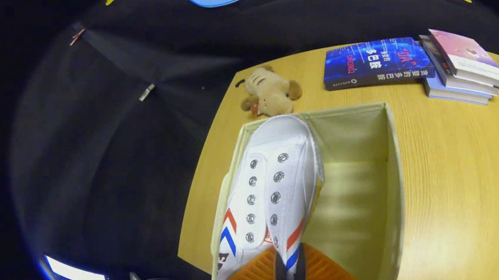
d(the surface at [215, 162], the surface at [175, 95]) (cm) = 62.2
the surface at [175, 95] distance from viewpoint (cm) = 98.0
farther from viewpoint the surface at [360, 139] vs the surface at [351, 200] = surface at [351, 200]
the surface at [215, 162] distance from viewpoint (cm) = 57.2
